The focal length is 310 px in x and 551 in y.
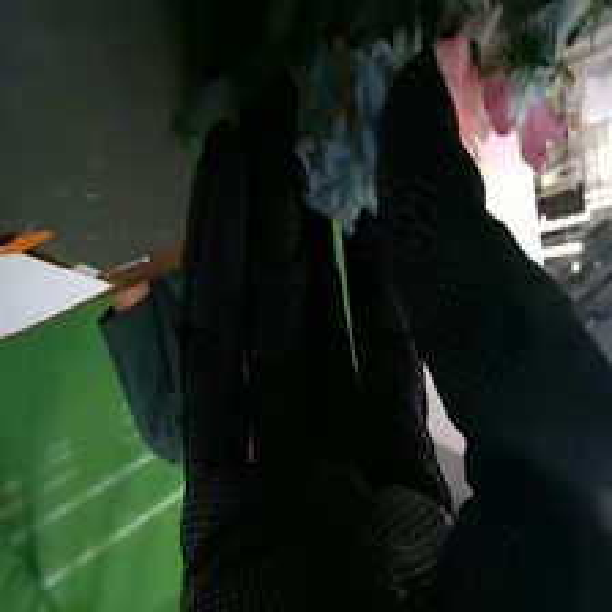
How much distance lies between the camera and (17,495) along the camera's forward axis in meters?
1.057

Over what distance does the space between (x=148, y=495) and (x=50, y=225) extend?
4.292 ft

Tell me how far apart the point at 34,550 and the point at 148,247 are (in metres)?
1.280

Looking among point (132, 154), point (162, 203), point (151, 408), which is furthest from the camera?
point (151, 408)

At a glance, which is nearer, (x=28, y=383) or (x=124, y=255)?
(x=124, y=255)

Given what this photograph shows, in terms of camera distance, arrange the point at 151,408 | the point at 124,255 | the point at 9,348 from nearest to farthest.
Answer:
the point at 124,255
the point at 151,408
the point at 9,348

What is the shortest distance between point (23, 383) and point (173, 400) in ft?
2.520

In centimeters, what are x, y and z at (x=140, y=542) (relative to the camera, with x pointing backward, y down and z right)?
(-122.3, 53.6, -67.2)

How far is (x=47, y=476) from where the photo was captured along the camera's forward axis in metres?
1.095

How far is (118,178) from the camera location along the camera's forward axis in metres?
0.130

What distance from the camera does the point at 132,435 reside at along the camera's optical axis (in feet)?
4.004

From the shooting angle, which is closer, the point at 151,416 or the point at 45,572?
the point at 151,416

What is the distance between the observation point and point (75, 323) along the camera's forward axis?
1145 mm

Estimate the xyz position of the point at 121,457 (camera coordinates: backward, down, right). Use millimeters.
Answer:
(-1201, 339, -735)

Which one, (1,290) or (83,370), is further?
(83,370)

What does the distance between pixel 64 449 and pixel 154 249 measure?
1.201 m

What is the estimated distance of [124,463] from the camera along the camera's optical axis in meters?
1.204

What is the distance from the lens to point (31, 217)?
124mm

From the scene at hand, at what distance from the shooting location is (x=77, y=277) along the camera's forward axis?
22.6 centimetres

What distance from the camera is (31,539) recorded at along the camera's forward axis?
3.505 ft

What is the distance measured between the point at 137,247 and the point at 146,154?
0.118 metres

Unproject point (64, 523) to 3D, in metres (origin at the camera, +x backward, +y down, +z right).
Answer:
(-1.111, 0.448, -0.889)

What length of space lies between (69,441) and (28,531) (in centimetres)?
19.5
